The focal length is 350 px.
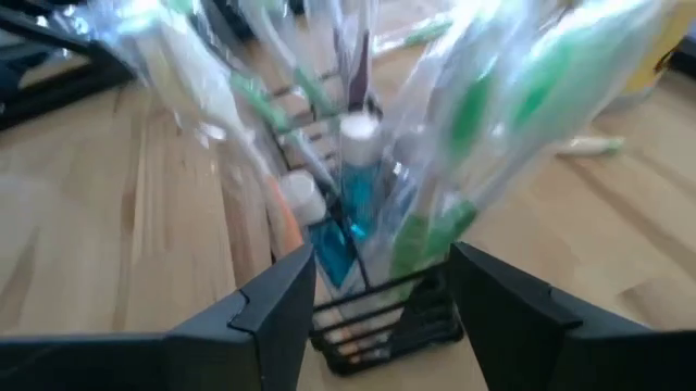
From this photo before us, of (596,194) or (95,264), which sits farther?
(95,264)

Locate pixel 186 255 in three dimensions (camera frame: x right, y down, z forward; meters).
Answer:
(-0.140, 0.051, 0.291)

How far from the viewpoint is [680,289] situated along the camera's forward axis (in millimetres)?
200

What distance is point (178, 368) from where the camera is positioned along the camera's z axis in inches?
1.41

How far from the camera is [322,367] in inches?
8.50

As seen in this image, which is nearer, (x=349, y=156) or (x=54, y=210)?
(x=349, y=156)

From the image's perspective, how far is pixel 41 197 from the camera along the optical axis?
0.382 metres

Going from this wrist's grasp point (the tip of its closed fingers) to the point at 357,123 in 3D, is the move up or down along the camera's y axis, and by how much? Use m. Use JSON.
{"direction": "up", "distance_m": 0.057}

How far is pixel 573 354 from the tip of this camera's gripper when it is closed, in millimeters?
59

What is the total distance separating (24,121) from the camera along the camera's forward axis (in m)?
0.495

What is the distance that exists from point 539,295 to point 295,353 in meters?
0.055

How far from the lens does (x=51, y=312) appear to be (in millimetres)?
284

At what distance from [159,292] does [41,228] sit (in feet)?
0.599

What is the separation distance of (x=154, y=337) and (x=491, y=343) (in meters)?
0.072

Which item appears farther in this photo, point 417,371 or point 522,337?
point 417,371

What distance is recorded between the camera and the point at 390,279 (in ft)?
0.461

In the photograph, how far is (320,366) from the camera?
21.7 centimetres

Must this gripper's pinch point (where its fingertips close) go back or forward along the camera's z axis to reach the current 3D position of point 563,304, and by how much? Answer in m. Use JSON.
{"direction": "back", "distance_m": 0.042}

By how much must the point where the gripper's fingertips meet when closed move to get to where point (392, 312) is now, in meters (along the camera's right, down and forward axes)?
(0.006, 0.032, 0.043)

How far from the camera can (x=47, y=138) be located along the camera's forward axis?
0.455 meters

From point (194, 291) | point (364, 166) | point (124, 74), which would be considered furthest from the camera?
point (124, 74)

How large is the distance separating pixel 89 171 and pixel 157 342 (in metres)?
0.457

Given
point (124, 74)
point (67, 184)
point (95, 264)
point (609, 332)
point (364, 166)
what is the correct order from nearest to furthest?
point (609, 332)
point (364, 166)
point (95, 264)
point (67, 184)
point (124, 74)

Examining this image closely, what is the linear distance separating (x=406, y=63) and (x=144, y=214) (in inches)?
12.30

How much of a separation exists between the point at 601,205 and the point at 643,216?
24 mm

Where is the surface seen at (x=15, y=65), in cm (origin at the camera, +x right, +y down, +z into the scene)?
(-57.0, -21.7, 58.5)

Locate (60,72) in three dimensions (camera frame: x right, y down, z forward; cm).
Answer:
(-45.4, -18.9, 53.5)
